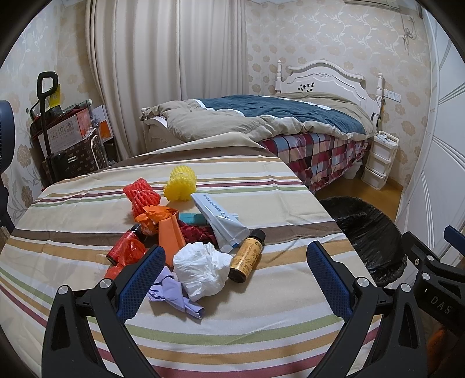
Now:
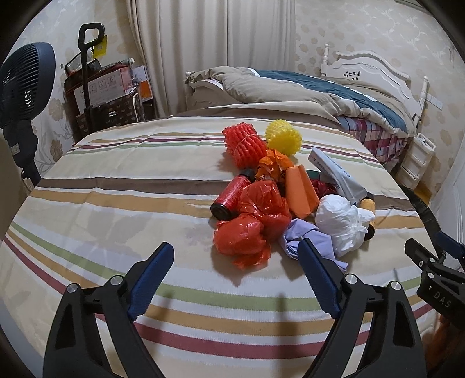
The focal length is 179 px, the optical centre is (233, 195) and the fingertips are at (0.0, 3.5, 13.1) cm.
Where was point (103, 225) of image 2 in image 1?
[52, 270]
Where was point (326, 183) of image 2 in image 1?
[207, 227]
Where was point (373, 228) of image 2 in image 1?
[239, 271]
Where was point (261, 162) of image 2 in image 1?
[137, 219]
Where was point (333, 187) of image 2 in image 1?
[211, 231]
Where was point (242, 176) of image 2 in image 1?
[128, 231]
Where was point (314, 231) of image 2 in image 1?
[168, 278]
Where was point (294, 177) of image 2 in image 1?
[164, 229]
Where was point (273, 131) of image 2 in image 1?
[171, 179]
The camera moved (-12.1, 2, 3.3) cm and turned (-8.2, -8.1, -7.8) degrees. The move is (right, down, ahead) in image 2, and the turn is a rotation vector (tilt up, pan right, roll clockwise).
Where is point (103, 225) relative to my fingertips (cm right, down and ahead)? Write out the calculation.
Same point in image 1: (52, 270)
Lens distortion: too large to triangulate
Depth: about 16.6 cm
Right of the camera: about -15.3 cm
Down from the camera: about 3.5 cm
Offset = (right, down, depth) - fingertips = (-15.3, 3.5, 16.6) - (0.0, 3.5, 13.1) = (-15.3, 0.0, 3.5) cm
Between the fingers? no
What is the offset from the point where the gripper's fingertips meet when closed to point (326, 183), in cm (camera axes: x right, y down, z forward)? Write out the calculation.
Same point in image 1: (207, 227)
Lens distortion: too large to triangulate
Depth: about 19.2 cm
Right of the camera: about 11.1 cm
Down from the camera: about -1.4 cm
Offset = (right, down, depth) - fingertips = (11.1, -1.4, 19.2) - (0.0, 3.5, 13.1) = (11.1, -4.9, 6.1) cm
Between the fingers? no
